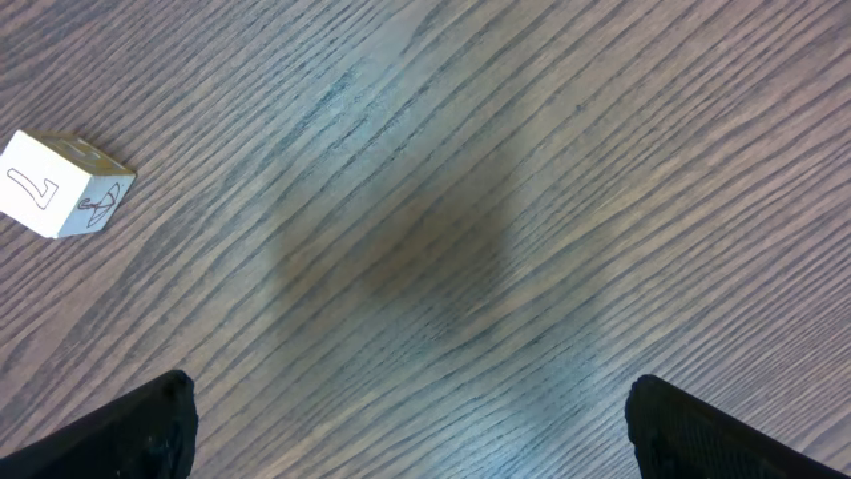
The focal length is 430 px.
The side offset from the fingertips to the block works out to 134 mm left.
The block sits 160 mm from the camera.
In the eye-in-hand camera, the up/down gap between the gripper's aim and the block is 23 mm up.
